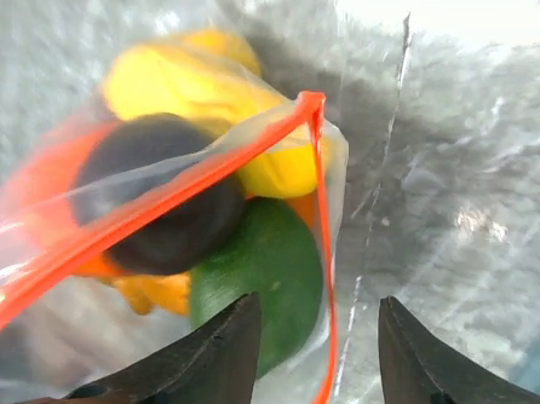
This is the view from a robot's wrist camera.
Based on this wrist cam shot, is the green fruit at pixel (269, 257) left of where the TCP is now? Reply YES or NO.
YES.
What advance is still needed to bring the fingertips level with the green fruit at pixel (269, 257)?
0.047 meters.
